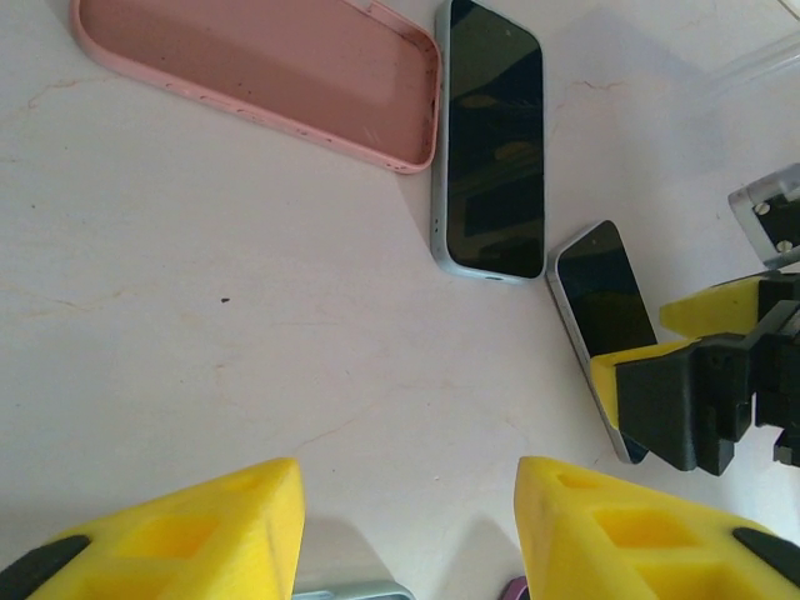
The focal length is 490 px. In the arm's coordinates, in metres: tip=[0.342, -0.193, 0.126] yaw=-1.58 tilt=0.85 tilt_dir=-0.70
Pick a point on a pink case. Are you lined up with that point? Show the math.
Pink case: at (340, 74)
Where the gripper would land if lowered straight down: (237, 436)
Error right in the picture: about 0.037 m
Error up in the picture: about 0.157 m
Picture right, in the arm's axes = (cos(yaw), sin(yaw)) = (cos(-1.58), sin(-1.58)) = (-0.009, -1.000)
Picture up, in the arm's axes = (-sin(yaw), cos(yaw)) = (1.000, -0.009)
Move = error right * picture right + error up * picture up = 0.037 * (-0.009, -1.000) + 0.157 * (1.000, -0.009) = (0.157, -0.038) m
Goal = tip + move = (0.342, -0.193) + (0.157, -0.038) = (0.499, -0.231) m
Length of the move = sqrt(0.157^2 + (-0.038)^2) = 0.162 m
Lined up (within 0.02 m)? 0.162 >= 0.02, so no
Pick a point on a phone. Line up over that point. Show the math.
Phone: at (488, 219)
Where the gripper would land if lowered straight down: (237, 436)
Error right in the picture: about 0.117 m
Error up in the picture: about 0.101 m
Picture right, in the arm's axes = (cos(yaw), sin(yaw)) = (cos(-1.58), sin(-1.58)) = (-0.009, -1.000)
Picture up, in the arm's axes = (-sin(yaw), cos(yaw)) = (1.000, -0.009)
Move = error right * picture right + error up * picture up = 0.117 * (-0.009, -1.000) + 0.101 * (1.000, -0.009) = (0.100, -0.118) m
Goal = tip + move = (0.342, -0.193) + (0.100, -0.118) = (0.442, -0.311) m
Length of the move = sqrt(0.100^2 + (-0.118)^2) = 0.155 m
Lined up before moving (within 0.02 m)? 0.155 >= 0.02, so no
